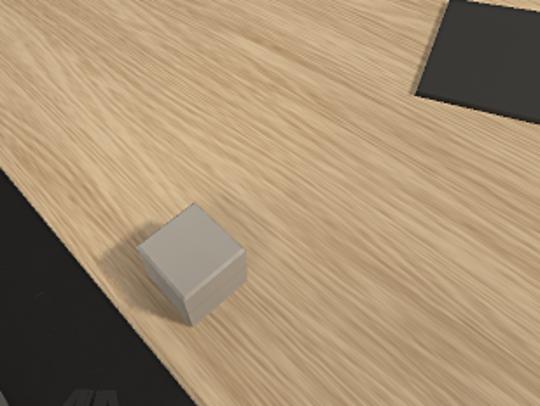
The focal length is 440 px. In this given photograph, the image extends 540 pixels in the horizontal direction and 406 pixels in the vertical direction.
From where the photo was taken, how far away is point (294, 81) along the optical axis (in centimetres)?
27.9

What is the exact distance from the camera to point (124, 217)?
22.1 cm

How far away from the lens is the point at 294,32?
1.001 ft

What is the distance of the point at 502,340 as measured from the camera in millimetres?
199

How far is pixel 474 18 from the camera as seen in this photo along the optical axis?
30.6 cm

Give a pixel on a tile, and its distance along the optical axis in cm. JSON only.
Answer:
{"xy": [530, 67], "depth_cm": 28.1}

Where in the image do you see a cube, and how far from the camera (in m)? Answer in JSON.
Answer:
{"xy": [194, 263], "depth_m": 0.174}

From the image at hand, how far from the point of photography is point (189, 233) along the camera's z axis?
0.595ft
